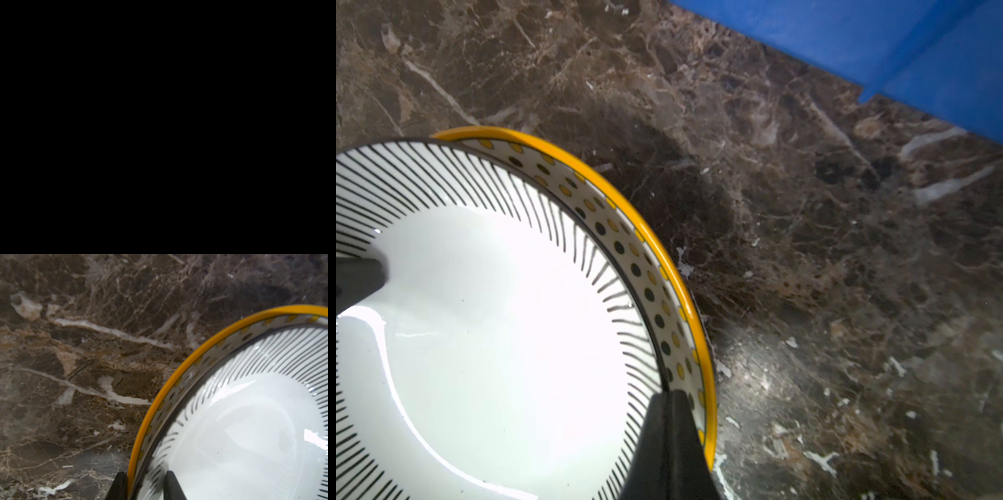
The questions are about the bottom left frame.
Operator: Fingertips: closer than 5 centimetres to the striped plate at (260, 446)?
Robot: no
